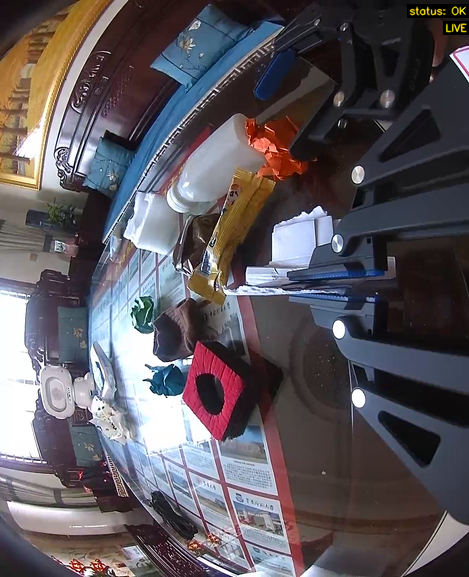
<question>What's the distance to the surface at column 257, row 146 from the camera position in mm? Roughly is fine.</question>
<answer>140 mm</answer>
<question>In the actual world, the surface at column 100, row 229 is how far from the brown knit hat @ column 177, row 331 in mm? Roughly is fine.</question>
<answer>1624 mm</answer>
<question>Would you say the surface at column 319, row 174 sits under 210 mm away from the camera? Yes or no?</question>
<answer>Yes</answer>
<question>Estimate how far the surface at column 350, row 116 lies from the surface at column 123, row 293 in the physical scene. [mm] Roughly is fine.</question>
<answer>531 mm</answer>
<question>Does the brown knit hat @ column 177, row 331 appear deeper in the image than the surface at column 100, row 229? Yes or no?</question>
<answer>No</answer>
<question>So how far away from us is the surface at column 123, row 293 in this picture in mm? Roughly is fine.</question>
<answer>475 mm</answer>
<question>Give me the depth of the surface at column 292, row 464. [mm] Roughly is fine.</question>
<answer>126 mm</answer>
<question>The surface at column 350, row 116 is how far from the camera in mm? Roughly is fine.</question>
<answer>69 mm</answer>
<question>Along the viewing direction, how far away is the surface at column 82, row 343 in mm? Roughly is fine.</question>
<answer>1544 mm</answer>
